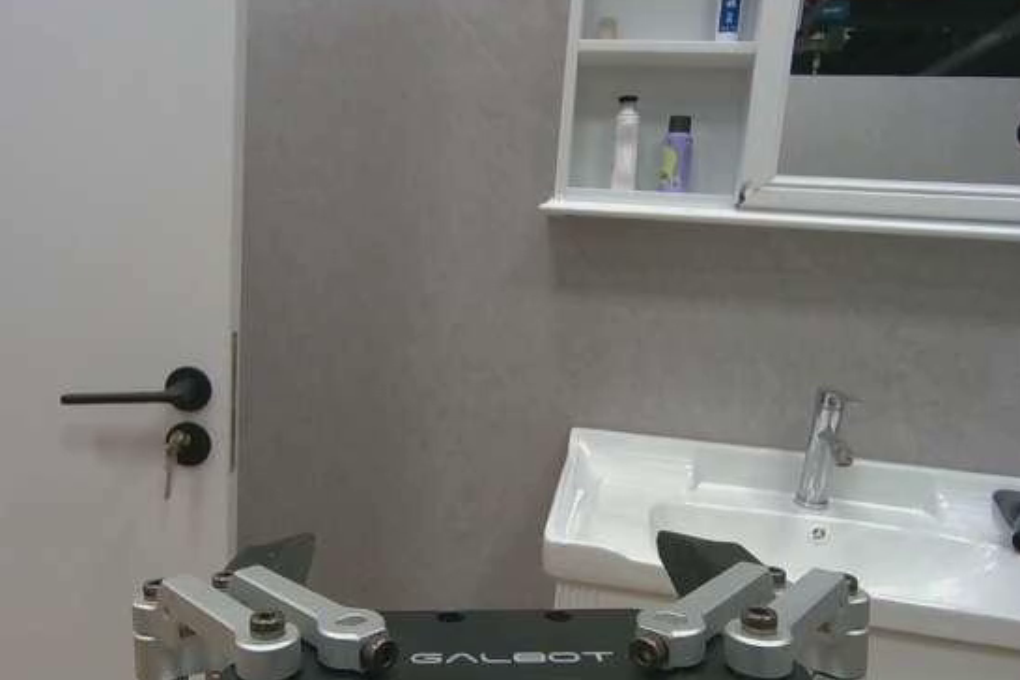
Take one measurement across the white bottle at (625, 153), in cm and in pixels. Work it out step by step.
True size ≈ 3.1 cm
Opposite edges: (623, 190), (629, 97)
Size in pixels = √((629 − 623)² + (190 − 97)²) = 93 px
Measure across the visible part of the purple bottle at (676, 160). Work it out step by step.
True size ≈ 2.6 cm
Opposite edges: (674, 190), (680, 116)
Size in pixels = √((680 − 674)² + (190 − 116)²) = 74 px
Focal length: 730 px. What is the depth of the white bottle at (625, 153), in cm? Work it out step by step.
Depth = focal length × true size ÷ size in pixels = 730 × 3.1 ÷ 93 = 24.3 cm
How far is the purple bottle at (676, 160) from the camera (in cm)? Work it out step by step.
Depth = focal length × true size ÷ size in pixels = 730 × 2.6 ÷ 74 = 25.6 cm
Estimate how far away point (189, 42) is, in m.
0.22
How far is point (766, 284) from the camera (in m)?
0.26
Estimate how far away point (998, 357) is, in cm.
24.9
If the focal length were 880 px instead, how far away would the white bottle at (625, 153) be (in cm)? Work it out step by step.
Depth = focal length × true size ÷ size in pixels = 880 × 3.1 ÷ 93 = 29.3 cm
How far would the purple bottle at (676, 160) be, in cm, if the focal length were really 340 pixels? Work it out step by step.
Depth = focal length × true size ÷ size in pixels = 340 × 2.6 ÷ 74 = 11.9 cm
